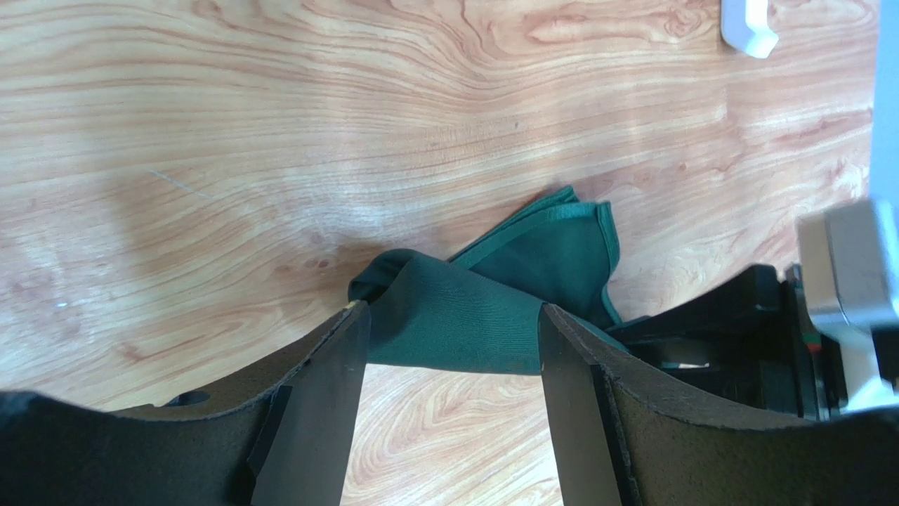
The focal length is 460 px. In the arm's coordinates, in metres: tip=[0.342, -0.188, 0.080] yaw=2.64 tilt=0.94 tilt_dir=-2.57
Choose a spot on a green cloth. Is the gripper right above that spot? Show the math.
Green cloth: at (454, 306)
Spot straight below the gripper: (384, 291)
Gap right in the picture ≈ 0.029 m
Gap up in the picture ≈ -0.008 m
Picture right, in the arm's axes = (cos(yaw), sin(yaw)) = (cos(2.64), sin(2.64)) = (-0.877, 0.481)
Picture up, in the arm's axes = (-sin(yaw), cos(yaw)) = (-0.481, -0.877)
Move = gap right × picture right + gap up × picture up = 0.029 × (-0.877, 0.481) + (-0.008) × (-0.481, -0.877) = (-0.022, 0.021) m
Target = tip + move = (0.342, -0.188) + (-0.022, 0.021) = (0.320, -0.167) m
Length of the move = √((-0.022)² + 0.021²) = 0.030 m
Lined up (within 0.02 m)? 0.030 ≥ 0.02, so no
